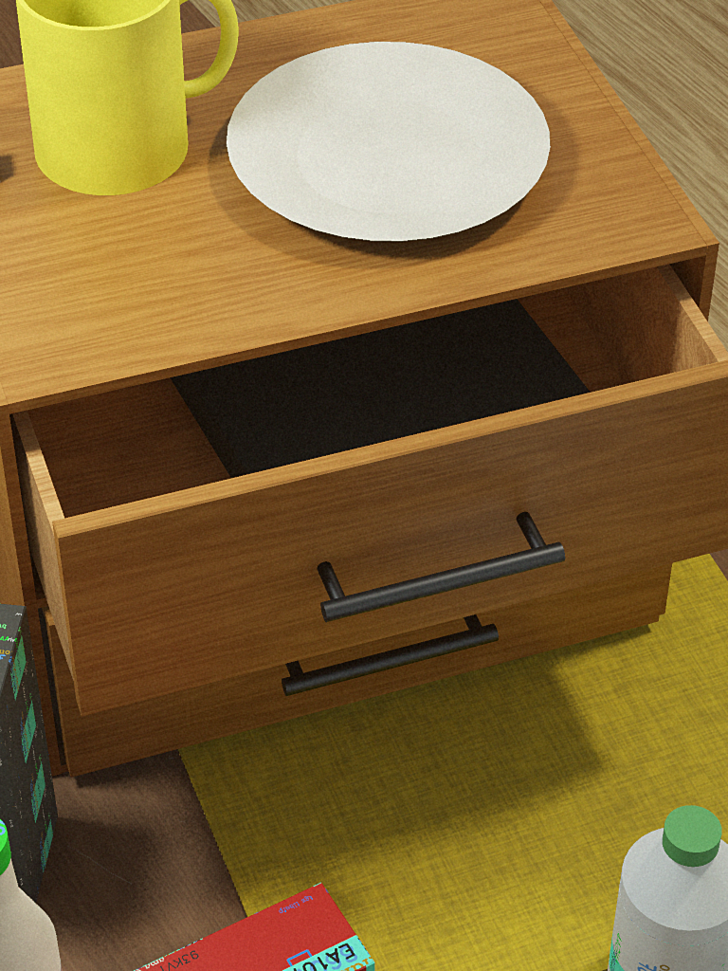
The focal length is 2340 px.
Compute the depth of the plate at pixel (388, 140) in camera coordinates.
a: 135 cm
b: 95 cm
=> a: 135 cm
i need the depth for the bottle at pixel (674, 898)
a: 242 cm
b: 123 cm
=> b: 123 cm
Determine the distance from the bottle at pixel (674, 898) to the plate at pixel (388, 140).
a: 25 cm
b: 13 cm
c: 46 cm
d: 7 cm
=> c: 46 cm
